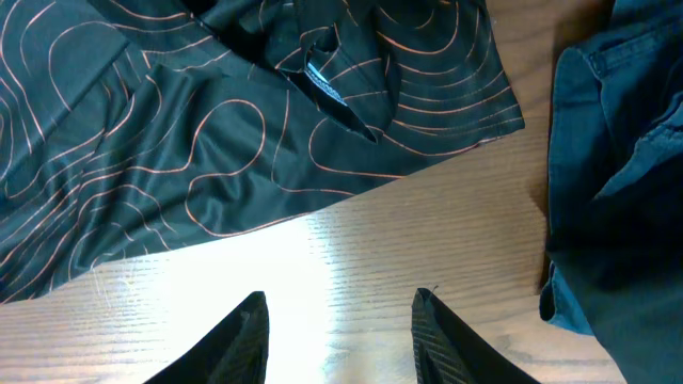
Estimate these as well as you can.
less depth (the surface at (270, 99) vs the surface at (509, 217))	the surface at (270, 99)
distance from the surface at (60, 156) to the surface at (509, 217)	312 mm
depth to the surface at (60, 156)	220 mm
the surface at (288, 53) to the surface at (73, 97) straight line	135 mm
